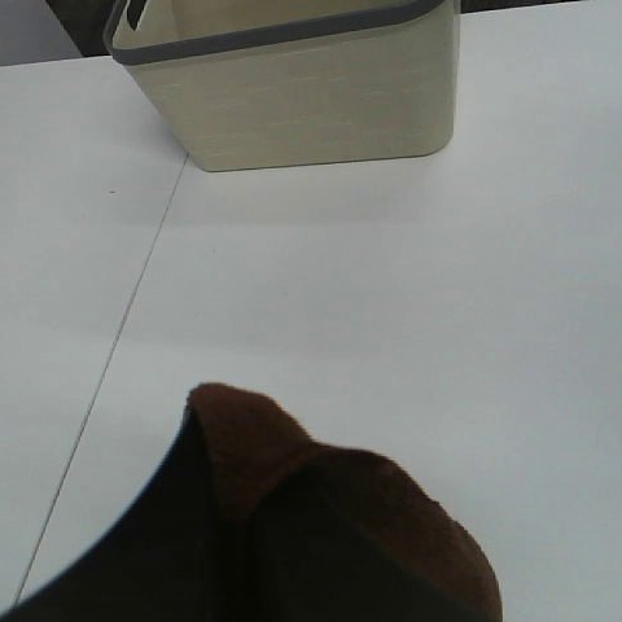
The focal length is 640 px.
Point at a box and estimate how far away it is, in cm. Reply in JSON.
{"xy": [303, 92], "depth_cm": 65.6}
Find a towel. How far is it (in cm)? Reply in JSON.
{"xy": [329, 531], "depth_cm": 7.6}
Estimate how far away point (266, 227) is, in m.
0.74
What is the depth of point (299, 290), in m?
0.68
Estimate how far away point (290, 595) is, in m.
0.06
